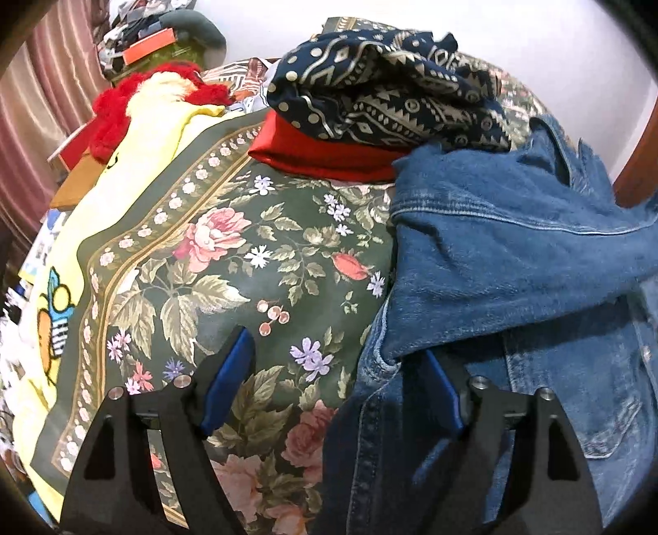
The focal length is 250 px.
Now determine: the surface at x=221, y=337 or the surface at x=540, y=178, which is farther from the camera?
surface at x=540, y=178
Now determine: the surface at x=229, y=367 or the surface at x=215, y=288, which is farther from the camera?
surface at x=215, y=288
Now determine: the surface at x=215, y=259 or the surface at x=366, y=236, which is farther from the camera?
surface at x=366, y=236
The surface at x=540, y=178 and the surface at x=221, y=337: distance (centimeters)?
28.6
